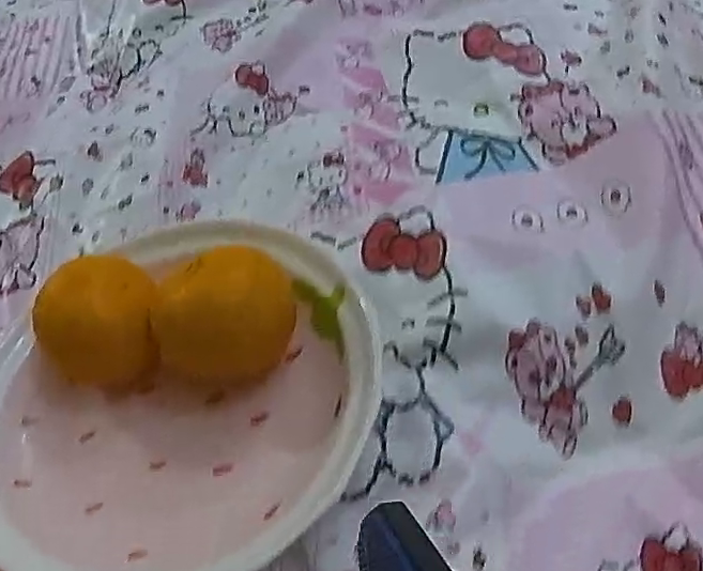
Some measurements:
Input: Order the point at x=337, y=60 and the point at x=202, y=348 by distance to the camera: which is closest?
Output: the point at x=202, y=348
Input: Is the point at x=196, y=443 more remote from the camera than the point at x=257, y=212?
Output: no
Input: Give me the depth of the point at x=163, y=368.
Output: 11.9 in
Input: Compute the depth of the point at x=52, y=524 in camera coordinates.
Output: 9.7 in
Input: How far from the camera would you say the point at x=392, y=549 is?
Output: 4.0 in
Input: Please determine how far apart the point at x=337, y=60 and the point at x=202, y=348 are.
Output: 9.2 in
